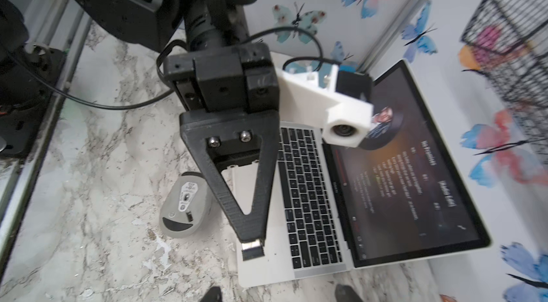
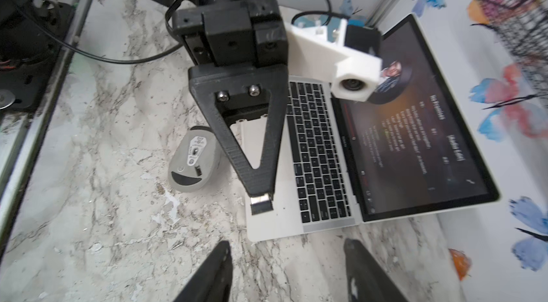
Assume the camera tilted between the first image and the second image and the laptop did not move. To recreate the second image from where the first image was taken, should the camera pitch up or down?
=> down
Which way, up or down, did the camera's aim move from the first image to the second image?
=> down
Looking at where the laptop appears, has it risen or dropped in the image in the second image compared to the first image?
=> risen
